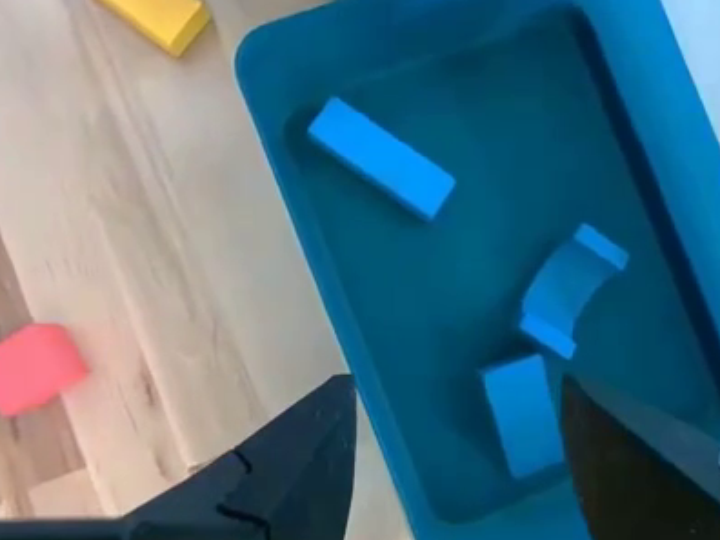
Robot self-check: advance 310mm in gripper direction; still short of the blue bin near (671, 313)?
no
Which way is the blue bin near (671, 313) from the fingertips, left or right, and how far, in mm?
132mm right
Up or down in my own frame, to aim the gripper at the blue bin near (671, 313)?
down
